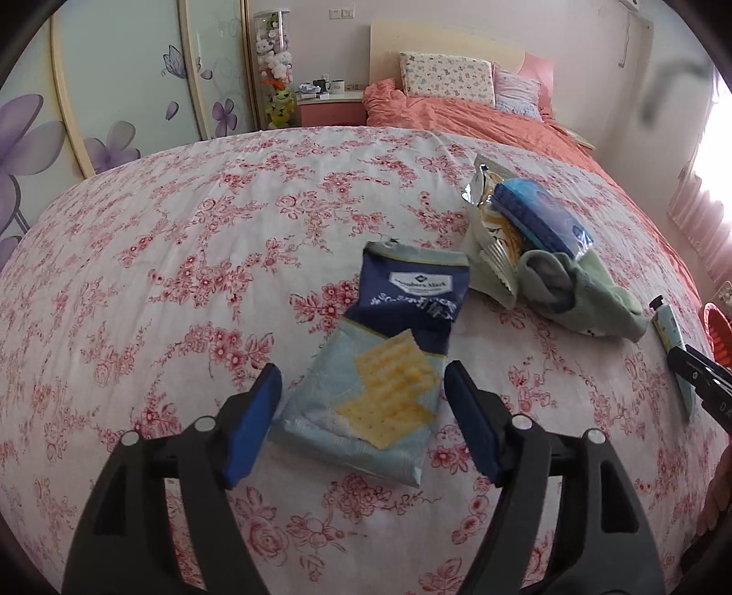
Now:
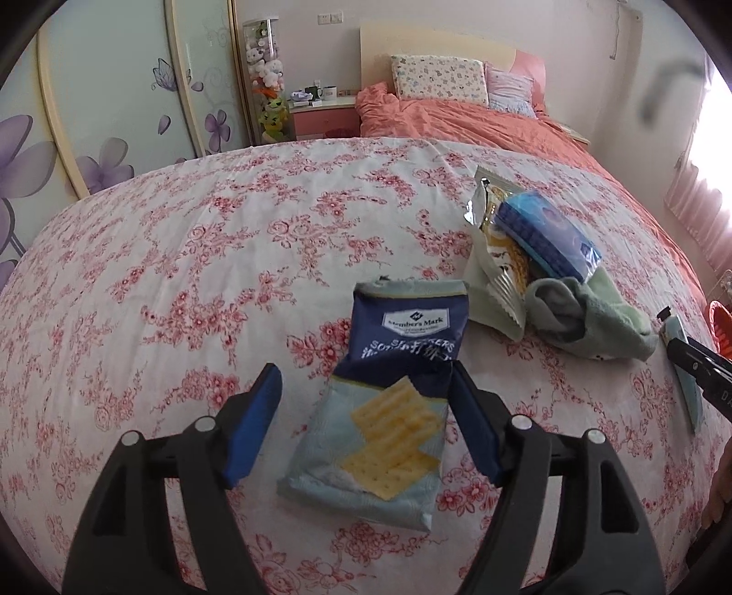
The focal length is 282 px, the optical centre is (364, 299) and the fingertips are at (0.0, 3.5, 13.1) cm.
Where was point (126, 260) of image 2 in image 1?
[135, 230]
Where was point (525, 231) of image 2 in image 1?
[520, 211]
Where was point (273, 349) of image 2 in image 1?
[277, 307]
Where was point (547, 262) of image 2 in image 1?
[540, 240]
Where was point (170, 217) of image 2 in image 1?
[180, 191]
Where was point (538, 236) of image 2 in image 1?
[532, 216]
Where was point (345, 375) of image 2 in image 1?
[353, 318]
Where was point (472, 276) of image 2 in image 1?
[468, 249]
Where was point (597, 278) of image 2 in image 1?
[588, 261]
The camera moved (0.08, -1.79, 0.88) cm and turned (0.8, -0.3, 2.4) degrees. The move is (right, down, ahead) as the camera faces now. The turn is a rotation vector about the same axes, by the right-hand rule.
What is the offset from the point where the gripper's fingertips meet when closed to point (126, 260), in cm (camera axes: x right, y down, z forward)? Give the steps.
Match in image 1: (135, 230)
Lens distortion: too large to triangulate
Estimated depth ≈ 18.8 cm
Right of the camera ≈ -21.9 cm
Down from the camera ≈ -3.5 cm
From the fingertips = (right, down, depth) − fingertips = (-21.9, -3.5, 18.8) − (0.0, 3.5, 13.1) = (-21.9, -7.0, 5.7) cm
Between the fingers? no
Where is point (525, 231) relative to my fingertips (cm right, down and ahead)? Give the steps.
Match in image 1: (520, 211)
Lens distortion: too large to triangulate
Estimated depth ≈ 14.6 cm
Right of the camera ≈ 9.7 cm
Down from the camera ≈ -4.1 cm
From the fingertips = (right, down, depth) − fingertips = (9.7, -4.1, 14.6) − (0.0, 3.5, 13.1) = (9.7, -7.6, 1.5) cm
Between the fingers? no
